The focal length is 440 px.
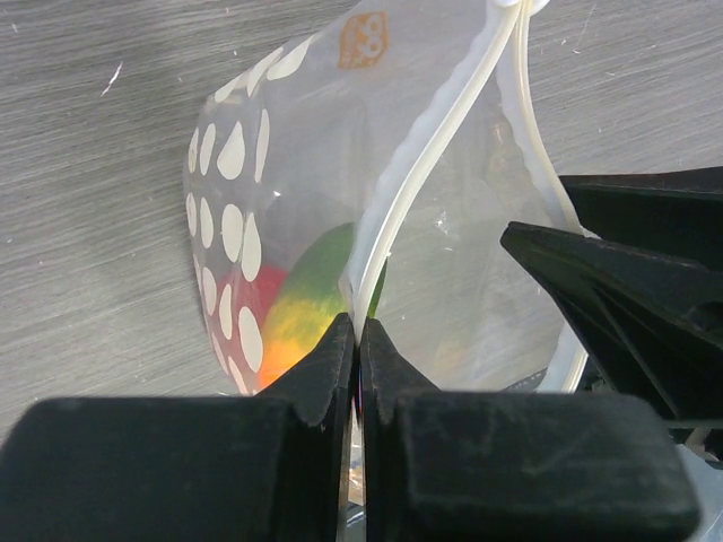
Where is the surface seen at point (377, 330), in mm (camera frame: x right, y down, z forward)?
(4, 16, 126)

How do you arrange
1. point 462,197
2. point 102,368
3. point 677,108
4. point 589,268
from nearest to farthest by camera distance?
point 589,268
point 102,368
point 462,197
point 677,108

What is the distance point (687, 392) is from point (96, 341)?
354mm

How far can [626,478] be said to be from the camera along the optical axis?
31 mm

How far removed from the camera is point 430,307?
42.4cm

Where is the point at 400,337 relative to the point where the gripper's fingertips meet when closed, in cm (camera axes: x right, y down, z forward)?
(3.9, 4.4, 27.1)

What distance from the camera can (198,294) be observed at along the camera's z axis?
344 millimetres

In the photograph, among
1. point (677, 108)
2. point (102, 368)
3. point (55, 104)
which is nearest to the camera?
point (55, 104)

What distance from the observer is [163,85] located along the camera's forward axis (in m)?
0.30

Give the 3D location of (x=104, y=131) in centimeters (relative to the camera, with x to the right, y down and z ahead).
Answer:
(-17.3, -9.5, 29.5)

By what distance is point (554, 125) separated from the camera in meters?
0.42

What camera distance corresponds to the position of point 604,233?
0.541ft

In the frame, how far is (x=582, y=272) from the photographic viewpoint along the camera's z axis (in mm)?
138

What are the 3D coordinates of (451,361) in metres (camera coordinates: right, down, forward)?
(0.091, 0.090, 0.451)

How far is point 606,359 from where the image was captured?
0.15 meters

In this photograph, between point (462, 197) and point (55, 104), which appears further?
point (462, 197)

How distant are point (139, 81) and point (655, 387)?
33.3cm

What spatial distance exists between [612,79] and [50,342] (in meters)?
0.55

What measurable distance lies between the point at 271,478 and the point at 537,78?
17.72 inches

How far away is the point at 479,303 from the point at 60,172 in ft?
1.20

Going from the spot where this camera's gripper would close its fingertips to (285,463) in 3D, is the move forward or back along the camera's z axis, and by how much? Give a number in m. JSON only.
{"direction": "back", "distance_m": 0.110}

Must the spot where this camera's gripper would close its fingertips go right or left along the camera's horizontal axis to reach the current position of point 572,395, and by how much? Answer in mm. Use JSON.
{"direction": "right", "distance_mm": 19}

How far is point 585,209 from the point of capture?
0.16 metres

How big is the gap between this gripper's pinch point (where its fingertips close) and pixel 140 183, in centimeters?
23.7

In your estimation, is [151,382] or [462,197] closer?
[151,382]

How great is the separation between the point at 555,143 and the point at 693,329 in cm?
36.6

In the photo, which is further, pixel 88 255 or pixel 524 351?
pixel 524 351
